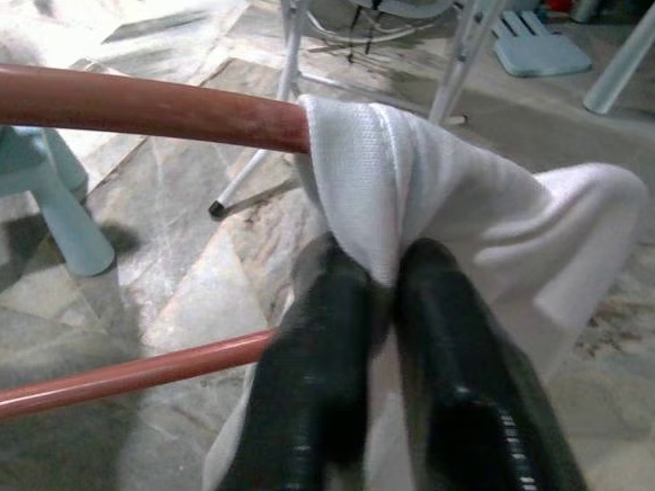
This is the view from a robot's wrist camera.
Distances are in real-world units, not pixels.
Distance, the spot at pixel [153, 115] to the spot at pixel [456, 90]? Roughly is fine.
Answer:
39 in
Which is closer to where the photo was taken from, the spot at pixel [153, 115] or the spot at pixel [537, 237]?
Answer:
The spot at pixel [153, 115]
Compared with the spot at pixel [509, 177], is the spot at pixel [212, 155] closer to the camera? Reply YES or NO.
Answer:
NO
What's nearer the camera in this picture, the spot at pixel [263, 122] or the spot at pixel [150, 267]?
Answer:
The spot at pixel [263, 122]
